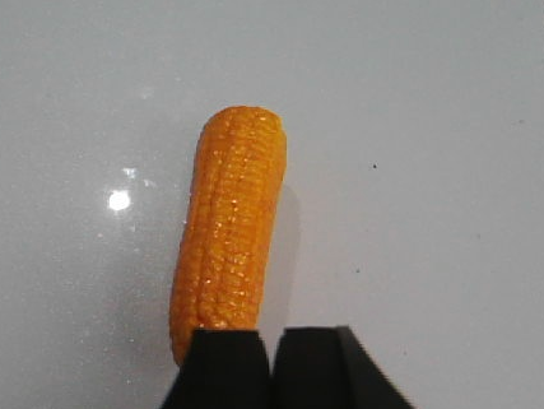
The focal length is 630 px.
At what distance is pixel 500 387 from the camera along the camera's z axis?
0.283 meters

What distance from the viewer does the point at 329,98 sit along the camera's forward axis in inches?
14.43

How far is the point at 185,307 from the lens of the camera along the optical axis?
25.7cm

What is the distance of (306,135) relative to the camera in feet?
1.153

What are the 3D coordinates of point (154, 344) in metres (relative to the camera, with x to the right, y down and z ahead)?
(-0.053, 0.063, 0.283)

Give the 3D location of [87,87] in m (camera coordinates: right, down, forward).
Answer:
(-0.106, -0.067, 0.359)

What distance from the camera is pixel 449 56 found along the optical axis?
1.279ft

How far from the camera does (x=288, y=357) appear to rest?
105 mm

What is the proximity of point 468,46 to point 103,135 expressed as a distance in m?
0.229

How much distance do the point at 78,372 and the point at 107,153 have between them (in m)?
0.119

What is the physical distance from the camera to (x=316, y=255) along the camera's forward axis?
0.312m

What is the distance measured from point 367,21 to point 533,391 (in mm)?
240

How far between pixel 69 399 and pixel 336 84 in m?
0.224

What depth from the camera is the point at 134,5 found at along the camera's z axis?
0.397m

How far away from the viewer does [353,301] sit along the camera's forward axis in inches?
11.82

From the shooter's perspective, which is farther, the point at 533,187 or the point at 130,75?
the point at 130,75

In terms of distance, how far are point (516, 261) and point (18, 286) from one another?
0.795 feet

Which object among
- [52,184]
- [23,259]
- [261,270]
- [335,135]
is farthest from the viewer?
[335,135]

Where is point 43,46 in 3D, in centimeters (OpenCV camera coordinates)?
(-13.6, -9.4, 37.4)

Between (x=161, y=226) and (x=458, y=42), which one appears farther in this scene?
(x=458, y=42)

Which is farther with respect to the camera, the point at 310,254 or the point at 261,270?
the point at 310,254

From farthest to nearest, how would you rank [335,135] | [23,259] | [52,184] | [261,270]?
[335,135] → [52,184] → [23,259] → [261,270]

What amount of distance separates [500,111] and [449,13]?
0.273ft
